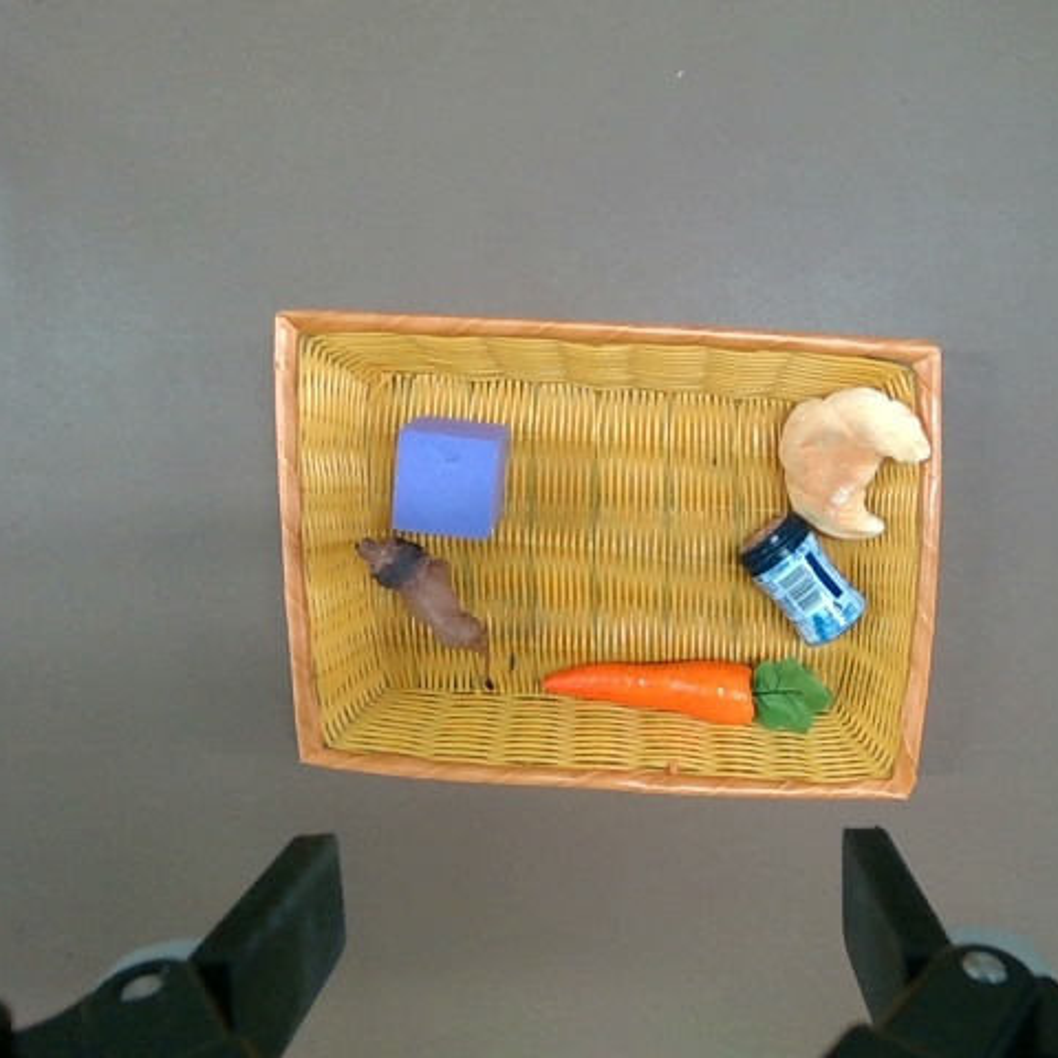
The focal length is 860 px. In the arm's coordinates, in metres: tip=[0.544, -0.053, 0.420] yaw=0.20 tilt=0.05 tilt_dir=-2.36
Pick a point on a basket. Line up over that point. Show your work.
Basket: at (642, 457)
Going straight down, the gripper lands at: (655, 532)
Gap right in the picture: about -0.008 m
Gap up in the picture: about 0.051 m
Picture right, in the arm's axes = (cos(yaw), sin(yaw)) = (cos(0.20), sin(0.20)) = (0.980, 0.199)
Picture up, in the arm's axes = (-sin(yaw), cos(yaw)) = (-0.199, 0.980)
Move = gap right * picture right + gap up * picture up = -0.008 * (0.980, 0.199) + 0.051 * (-0.199, 0.980) = (-0.018, 0.048) m
New position = tip + move = (0.544, -0.053) + (-0.018, 0.048) = (0.526, -0.005) m
Length of the move = sqrt((-0.018)^2 + 0.048^2) = 0.051 m
Lined up before moving (within 0.02 m)? 0.051 >= 0.02, so no
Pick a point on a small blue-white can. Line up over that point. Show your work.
Small blue-white can: at (785, 560)
Going straight down, the gripper lands at: (655, 532)
Gap right in the picture: about 0.084 m
Gap up in the picture: about -0.014 m
Picture right, in the arm's axes = (cos(yaw), sin(yaw)) = (cos(0.20), sin(0.20)) = (0.980, 0.199)
Picture up, in the arm's axes = (-sin(yaw), cos(yaw)) = (-0.199, 0.980)
Move = gap right * picture right + gap up * picture up = 0.084 * (0.980, 0.199) + (-0.014) * (-0.199, 0.980) = (0.085, 0.003) m
New position = tip + move = (0.544, -0.053) + (0.085, 0.003) = (0.629, -0.050) m
Length of the move = sqrt(0.085^2 + 0.003^2) = 0.085 m
Lined up before moving (within 0.02 m)? 0.085 >= 0.02, so no
